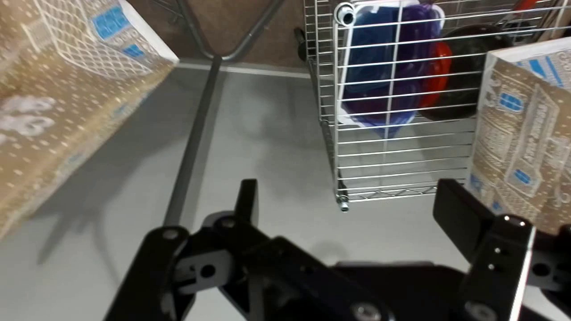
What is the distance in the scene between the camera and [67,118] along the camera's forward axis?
27.4cm

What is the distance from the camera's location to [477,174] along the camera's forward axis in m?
0.64

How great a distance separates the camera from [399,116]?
0.77m

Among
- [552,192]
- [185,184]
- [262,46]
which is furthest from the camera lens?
[262,46]

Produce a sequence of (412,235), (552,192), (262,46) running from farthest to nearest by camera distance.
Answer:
(262,46) → (412,235) → (552,192)

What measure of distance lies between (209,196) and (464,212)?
77.1 centimetres

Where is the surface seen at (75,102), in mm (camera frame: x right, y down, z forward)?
(-187, -52, 287)

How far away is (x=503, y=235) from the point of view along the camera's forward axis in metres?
0.11

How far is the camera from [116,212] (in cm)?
79.9

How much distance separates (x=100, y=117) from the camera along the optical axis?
0.962 ft

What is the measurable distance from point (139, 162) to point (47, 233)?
280 millimetres

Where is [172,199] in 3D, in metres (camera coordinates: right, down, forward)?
(-0.221, 0.073, 0.629)

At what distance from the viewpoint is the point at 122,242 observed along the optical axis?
740 mm

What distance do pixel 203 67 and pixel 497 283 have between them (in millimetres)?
1447

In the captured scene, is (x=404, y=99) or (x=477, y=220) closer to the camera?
(x=477, y=220)

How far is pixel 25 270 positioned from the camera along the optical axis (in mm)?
679

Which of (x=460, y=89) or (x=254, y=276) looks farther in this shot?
(x=460, y=89)

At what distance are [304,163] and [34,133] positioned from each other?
30.30 inches

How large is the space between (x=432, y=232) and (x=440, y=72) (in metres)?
0.39

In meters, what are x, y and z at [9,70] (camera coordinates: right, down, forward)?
(-0.229, -0.075, 0.270)

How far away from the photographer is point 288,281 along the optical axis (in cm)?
8.2

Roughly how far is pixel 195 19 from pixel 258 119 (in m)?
0.49

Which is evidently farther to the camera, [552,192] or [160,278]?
[552,192]
